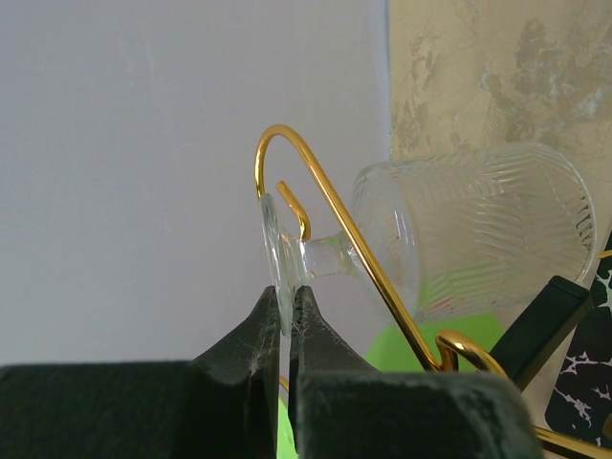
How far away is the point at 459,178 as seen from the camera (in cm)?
13.7

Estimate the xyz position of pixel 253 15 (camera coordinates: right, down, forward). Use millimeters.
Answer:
(-63, -241, 410)

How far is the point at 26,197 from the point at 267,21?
31.3 centimetres

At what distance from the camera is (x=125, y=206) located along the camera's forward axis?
40.3cm

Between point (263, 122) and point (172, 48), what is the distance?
0.403 feet

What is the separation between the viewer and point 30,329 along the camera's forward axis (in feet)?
1.28

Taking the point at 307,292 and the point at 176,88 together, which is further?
the point at 176,88

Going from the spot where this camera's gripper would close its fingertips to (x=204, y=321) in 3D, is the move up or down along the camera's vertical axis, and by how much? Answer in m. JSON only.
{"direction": "down", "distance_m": 0.090}

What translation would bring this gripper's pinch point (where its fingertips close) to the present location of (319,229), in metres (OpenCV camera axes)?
(0.021, -0.030, 0.375)

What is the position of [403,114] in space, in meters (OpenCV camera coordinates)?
(0.118, -0.152, 0.476)

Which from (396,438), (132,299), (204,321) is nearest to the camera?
(396,438)

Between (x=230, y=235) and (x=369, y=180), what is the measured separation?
342 mm

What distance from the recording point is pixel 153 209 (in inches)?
16.41

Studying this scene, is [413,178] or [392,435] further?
[413,178]

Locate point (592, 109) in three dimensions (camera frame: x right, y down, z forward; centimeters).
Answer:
(22.4, -9.8, 29.2)

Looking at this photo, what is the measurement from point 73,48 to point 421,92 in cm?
36.8

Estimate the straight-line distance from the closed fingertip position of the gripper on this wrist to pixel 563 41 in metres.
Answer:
0.32

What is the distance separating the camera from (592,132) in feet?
0.97

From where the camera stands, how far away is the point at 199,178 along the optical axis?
43.0cm

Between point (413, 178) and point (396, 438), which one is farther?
point (413, 178)

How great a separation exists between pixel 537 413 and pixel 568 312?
399mm

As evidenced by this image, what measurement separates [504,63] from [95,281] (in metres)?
0.47

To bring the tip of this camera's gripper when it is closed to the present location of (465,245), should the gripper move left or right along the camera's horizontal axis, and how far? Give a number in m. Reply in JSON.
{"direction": "right", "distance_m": 0.062}

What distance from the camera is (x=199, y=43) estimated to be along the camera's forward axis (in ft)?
1.29

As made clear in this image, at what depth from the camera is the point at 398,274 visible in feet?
0.45

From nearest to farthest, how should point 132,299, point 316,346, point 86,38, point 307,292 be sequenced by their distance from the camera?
point 316,346
point 307,292
point 86,38
point 132,299

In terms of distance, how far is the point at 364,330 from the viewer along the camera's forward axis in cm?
61.4
